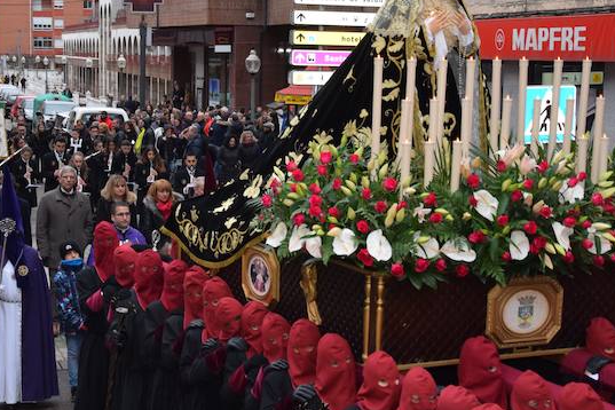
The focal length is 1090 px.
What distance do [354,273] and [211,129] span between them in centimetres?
1838

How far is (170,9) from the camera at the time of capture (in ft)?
136

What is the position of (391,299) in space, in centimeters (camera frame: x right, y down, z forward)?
(43, 49, 571)

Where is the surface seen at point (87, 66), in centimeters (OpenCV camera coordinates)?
(-1584, -996, 7774)

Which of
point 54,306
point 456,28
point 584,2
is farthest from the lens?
point 584,2

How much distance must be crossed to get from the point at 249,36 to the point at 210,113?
1144cm

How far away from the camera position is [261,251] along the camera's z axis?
6.73m

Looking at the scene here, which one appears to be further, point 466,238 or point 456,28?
point 456,28

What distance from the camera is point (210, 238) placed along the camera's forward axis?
284 inches

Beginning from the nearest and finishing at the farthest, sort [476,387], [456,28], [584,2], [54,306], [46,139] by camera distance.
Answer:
[476,387] < [456,28] < [54,306] < [584,2] < [46,139]

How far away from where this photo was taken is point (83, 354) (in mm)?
7868

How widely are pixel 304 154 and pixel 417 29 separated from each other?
105 centimetres

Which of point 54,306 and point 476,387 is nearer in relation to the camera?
point 476,387

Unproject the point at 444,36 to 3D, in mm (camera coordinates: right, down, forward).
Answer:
(855, -1055, 6880)

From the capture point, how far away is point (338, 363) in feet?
18.5

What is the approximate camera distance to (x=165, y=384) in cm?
715

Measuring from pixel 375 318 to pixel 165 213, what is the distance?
6025 mm

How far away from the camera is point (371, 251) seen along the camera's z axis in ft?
18.1

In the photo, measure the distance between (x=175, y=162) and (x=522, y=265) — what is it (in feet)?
53.1

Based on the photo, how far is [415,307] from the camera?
19.0 ft

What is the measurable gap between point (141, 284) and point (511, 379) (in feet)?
9.34

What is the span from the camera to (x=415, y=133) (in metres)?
6.74

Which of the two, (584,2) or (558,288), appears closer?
(558,288)
